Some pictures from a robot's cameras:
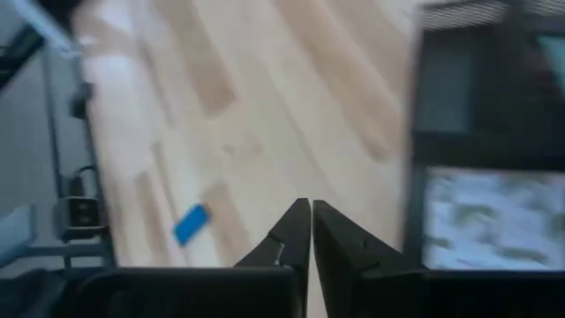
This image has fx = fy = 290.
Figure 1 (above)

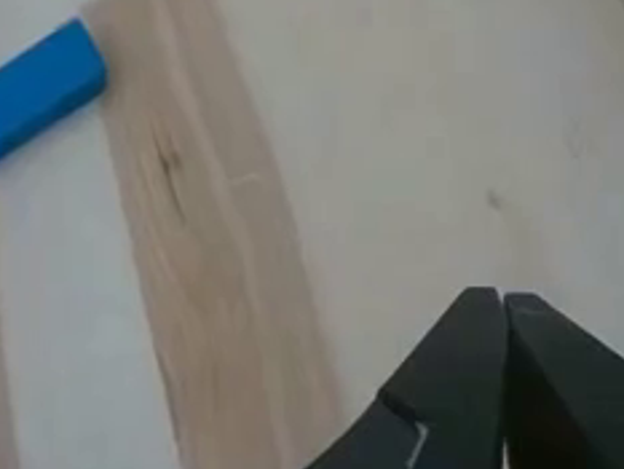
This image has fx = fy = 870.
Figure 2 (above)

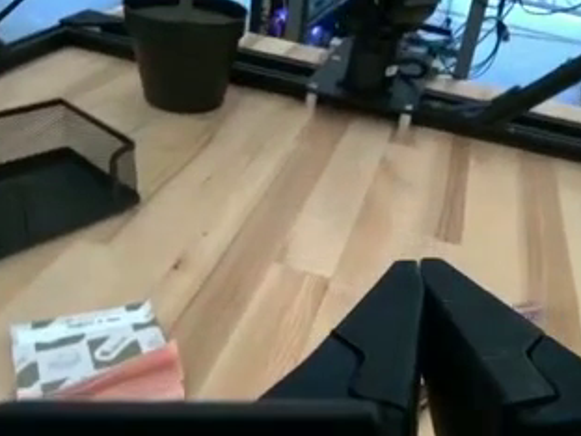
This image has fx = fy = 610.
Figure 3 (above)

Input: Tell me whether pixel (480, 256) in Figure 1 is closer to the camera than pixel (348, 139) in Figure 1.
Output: yes
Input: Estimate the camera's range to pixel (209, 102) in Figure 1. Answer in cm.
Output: About 33.7cm from the camera.
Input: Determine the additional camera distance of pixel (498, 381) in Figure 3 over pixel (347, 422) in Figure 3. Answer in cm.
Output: 2.6cm behind.
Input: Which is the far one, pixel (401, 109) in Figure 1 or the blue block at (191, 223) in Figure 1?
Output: The blue block at (191, 223) in Figure 1 lies farther out.
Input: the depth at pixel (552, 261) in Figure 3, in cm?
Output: It's roughly 46.6cm from the lens.
